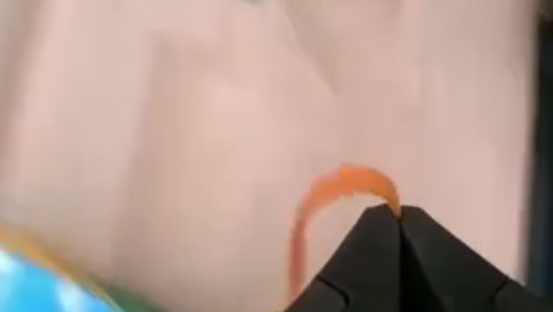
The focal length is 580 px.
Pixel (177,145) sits 8.7in from the camera.
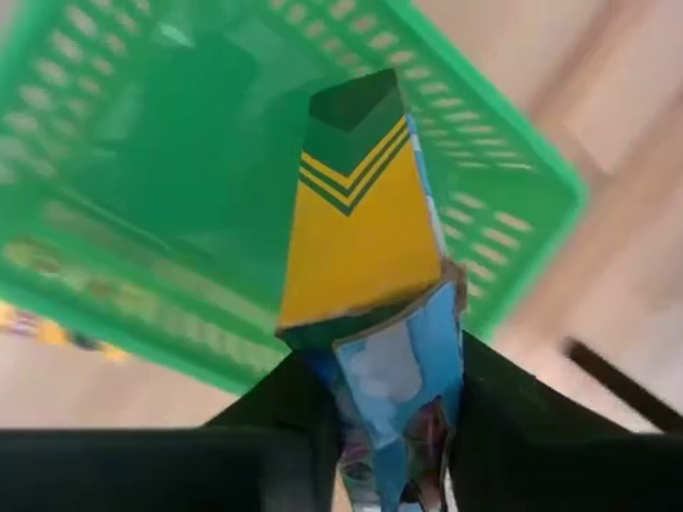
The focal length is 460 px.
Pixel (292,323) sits 2.7in from the camera.
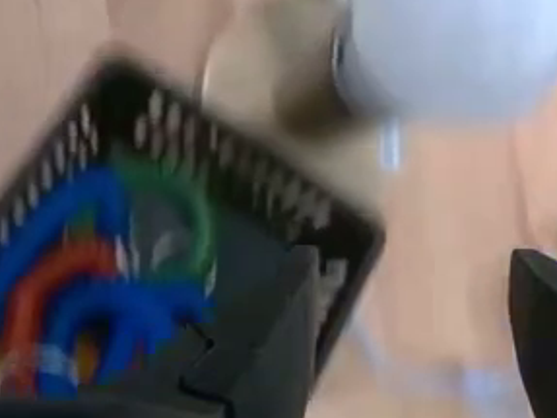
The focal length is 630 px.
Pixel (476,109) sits 5.8in from the camera.
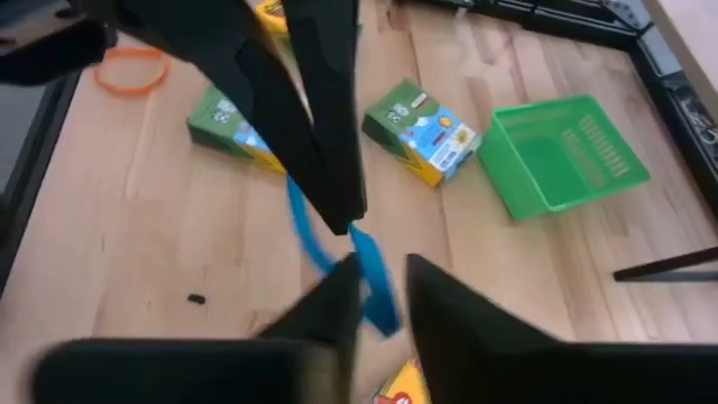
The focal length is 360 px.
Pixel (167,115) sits 12.7in from the camera.
